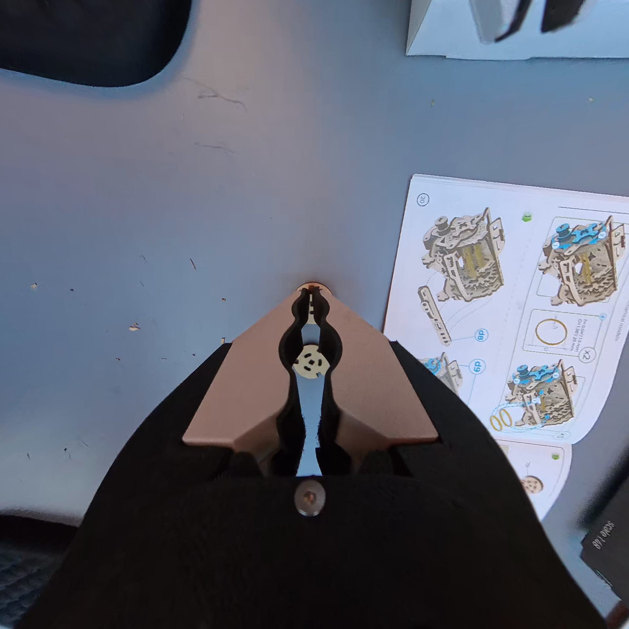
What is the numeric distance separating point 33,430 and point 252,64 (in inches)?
11.38

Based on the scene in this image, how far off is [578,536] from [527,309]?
198 mm

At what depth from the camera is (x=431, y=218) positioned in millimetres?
146

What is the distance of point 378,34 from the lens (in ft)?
0.406

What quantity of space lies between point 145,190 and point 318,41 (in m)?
0.117

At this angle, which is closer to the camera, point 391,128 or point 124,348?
point 391,128

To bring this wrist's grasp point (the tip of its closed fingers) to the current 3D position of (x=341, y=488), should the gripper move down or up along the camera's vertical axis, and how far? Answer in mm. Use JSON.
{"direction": "down", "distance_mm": 47}

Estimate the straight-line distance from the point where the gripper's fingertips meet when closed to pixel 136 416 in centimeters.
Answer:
16.2

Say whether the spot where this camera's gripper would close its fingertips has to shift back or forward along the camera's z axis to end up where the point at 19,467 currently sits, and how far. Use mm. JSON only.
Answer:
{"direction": "forward", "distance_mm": 59}

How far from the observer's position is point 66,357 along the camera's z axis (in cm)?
18.2

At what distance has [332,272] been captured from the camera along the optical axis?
0.517ft

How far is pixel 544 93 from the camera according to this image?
0.418 ft

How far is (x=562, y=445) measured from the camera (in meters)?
0.180

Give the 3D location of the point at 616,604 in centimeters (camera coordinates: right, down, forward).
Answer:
(25.7, 24.8, 22.5)

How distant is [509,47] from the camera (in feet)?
0.379

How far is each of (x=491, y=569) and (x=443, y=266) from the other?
139 mm

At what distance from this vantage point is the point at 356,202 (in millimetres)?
146

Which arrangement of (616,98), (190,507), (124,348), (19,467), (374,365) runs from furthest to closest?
(19,467), (124,348), (616,98), (374,365), (190,507)

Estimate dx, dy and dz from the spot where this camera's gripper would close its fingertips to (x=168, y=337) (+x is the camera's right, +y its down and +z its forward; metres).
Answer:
(-0.095, 0.028, 0.021)

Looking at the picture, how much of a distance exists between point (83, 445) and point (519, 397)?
31.5 centimetres

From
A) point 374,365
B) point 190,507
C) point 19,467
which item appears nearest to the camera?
point 190,507

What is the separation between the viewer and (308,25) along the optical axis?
124mm

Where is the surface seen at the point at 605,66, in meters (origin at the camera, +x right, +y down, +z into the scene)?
(0.136, -0.116, 0.123)

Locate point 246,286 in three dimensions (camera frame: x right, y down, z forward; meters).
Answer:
(-0.042, -0.017, 0.162)

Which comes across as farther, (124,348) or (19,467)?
(19,467)

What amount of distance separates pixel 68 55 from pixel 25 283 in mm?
131

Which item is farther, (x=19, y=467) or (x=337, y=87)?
(x=19, y=467)
